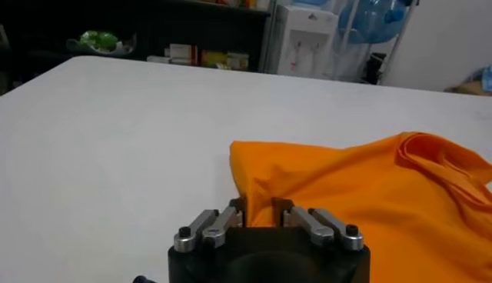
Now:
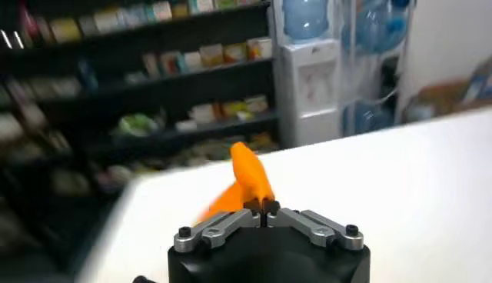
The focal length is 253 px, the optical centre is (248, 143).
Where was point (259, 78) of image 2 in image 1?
[247, 35]
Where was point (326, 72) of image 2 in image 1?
[317, 44]
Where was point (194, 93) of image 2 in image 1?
[174, 28]
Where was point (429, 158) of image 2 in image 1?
[407, 112]
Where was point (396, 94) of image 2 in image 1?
hidden
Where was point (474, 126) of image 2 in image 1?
[452, 101]
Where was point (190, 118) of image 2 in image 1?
[165, 55]
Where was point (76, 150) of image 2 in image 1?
[18, 46]
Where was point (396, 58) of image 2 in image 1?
[382, 57]
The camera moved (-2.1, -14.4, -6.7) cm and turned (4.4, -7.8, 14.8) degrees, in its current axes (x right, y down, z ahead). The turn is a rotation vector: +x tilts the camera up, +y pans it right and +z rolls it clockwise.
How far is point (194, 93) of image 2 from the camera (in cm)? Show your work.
In image 1: (174, 28)
Lens distortion: small
Corrected for the turn = (174, 28) rotated by (-4.4, 7.8, -14.8) degrees = (189, 71)
Shift in y = 71 - 93 = -22 px
Pixels from centre = 71 - 143 = -72 px
Depth = (focal length * move down - pixels from centre * move ahead) / shift = (253 * (-14.4) - (-72) * (-6.7)) / (-22) = (-3643.2 - 482.4) / (-22) = -4125.6 / (-22) = 187.5 cm
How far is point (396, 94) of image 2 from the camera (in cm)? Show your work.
In image 1: hidden, so can't triangulate
Depth by eye: about 173.1 cm
